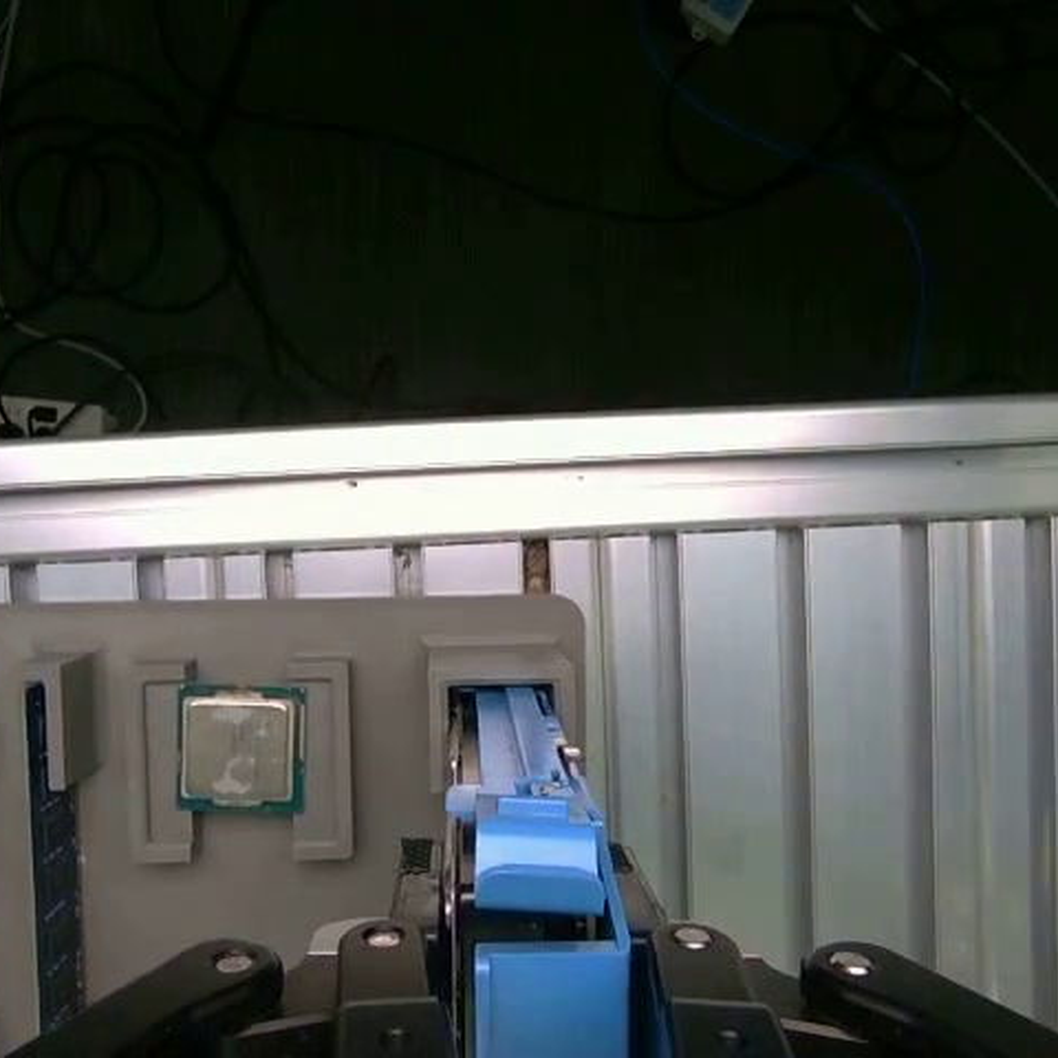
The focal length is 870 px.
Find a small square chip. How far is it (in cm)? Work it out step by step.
Position in the image: (239, 732)
Endpoints: (241, 688), (241, 810)
Size in pixels = 810 - 688 = 122 px
True size: about 3.6 cm
Depth = focal length * true size / size in pixels = 870 * 3.6 / 122 = 25.7 cm
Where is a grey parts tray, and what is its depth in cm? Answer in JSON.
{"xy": [170, 880], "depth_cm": 26.5}
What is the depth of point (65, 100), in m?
1.09
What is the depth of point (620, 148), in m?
1.11
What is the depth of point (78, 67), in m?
1.09
